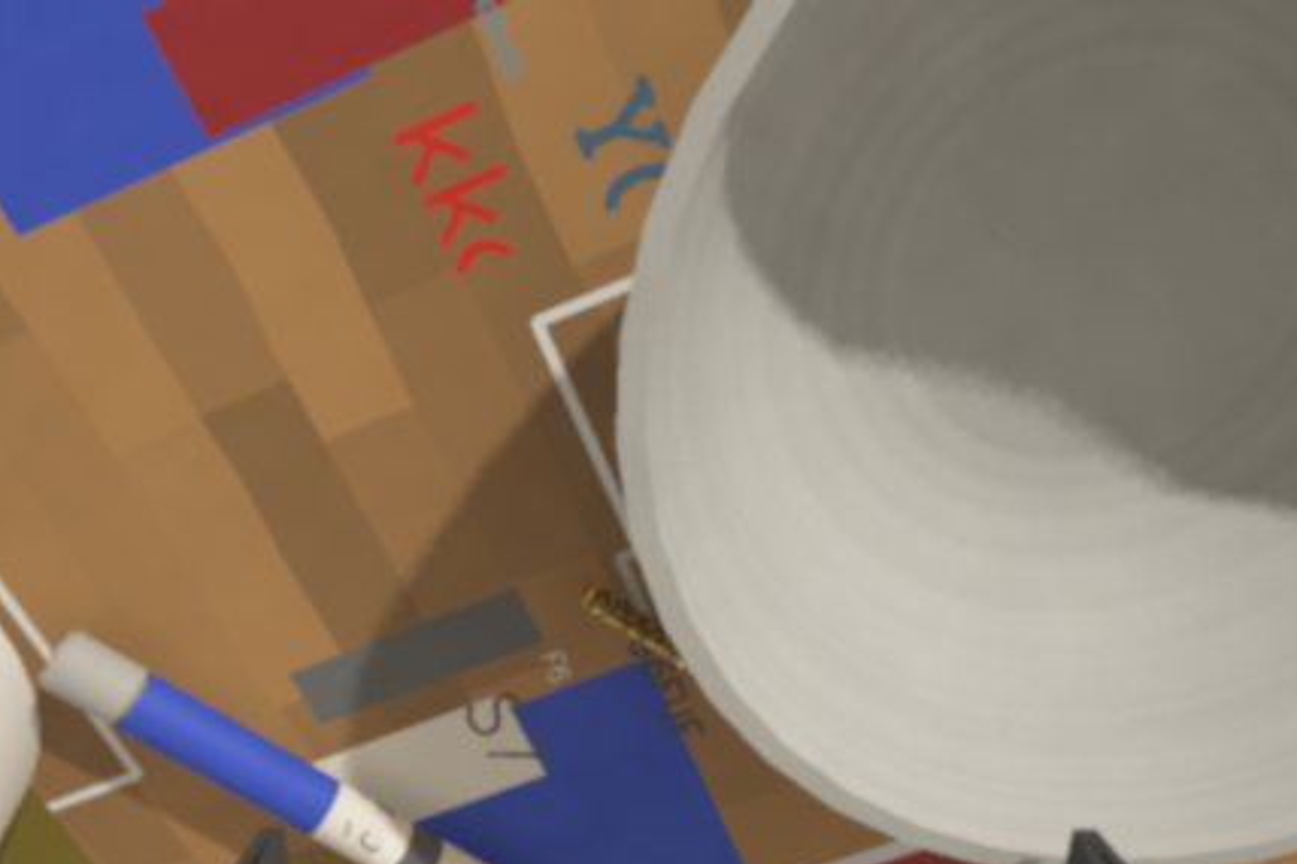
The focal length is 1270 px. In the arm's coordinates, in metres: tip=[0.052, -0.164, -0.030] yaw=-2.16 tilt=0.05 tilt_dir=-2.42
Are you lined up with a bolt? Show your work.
Bolt: at (631, 619)
Where the gripper would land: (644, 638)
Offset right in the image ≈ -0.003 m
Offset up in the image ≈ 0.006 m
Image right, in the arm's axes = (cos(yaw), sin(yaw)) = (cos(-2.16), sin(-2.16)) = (-0.556, -0.831)
Image up, in the arm's axes = (-sin(yaw), cos(yaw)) = (0.831, -0.556)
Move = offset right * image right + offset up * image up = -0.003 * (-0.556, -0.831) + 0.006 * (0.831, -0.556) = (0.007, -0.001) m
Target = tip + move = (0.052, -0.164) + (0.007, -0.001) = (0.059, -0.165) m
Distance to move = sqrt(0.007^2 + (-0.001)^2) = 0.007 m
Lined up (within 0.02 m)? 0.007 < 0.02, so yes
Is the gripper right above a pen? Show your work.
Pen: at (359, 826)
Where the gripper would land: (644, 638)
Offset right in the image ≈ -0.045 m
Offset up in the image ≈ -0.029 m
Image right, in the arm's axes = (cos(yaw), sin(yaw)) = (cos(-2.16), sin(-2.16)) = (-0.556, -0.831)
Image up, in the arm's axes = (-sin(yaw), cos(yaw)) = (0.831, -0.556)
Move = offset right * image right + offset up * image up = -0.045 * (-0.556, -0.831) + (-0.029) * (0.831, -0.556) = (0.001, 0.054) m
Target = tip + move = (0.052, -0.164) + (0.001, 0.054) = (0.053, -0.110) m
Distance to move = sqrt(0.001^2 + 0.054^2) = 0.054 m
Lined up (within 0.02 m)? 0.054 >= 0.02, so no
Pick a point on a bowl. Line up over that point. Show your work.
Bowl: at (1107, 413)
Where the gripper would land: (644, 638)
Offset right in the image ≈ 0.063 m
Offset up in the image ≈ 0.037 m
Image right, in the arm's axes = (cos(yaw), sin(yaw)) = (cos(-2.16), sin(-2.16)) = (-0.556, -0.831)
Image up, in the arm's axes = (-sin(yaw), cos(yaw)) = (0.831, -0.556)
Move = offset right * image right + offset up * image up = 0.063 * (-0.556, -0.831) + 0.037 * (0.831, -0.556) = (-0.004, -0.073) m
Target = tip + move = (0.052, -0.164) + (-0.004, -0.073) = (0.048, -0.237) m
Distance to move = sqrt((-0.004)^2 + (-0.073)^2) = 0.073 m
Lined up before the move (within 0.02 m)? 0.073 >= 0.02, so no
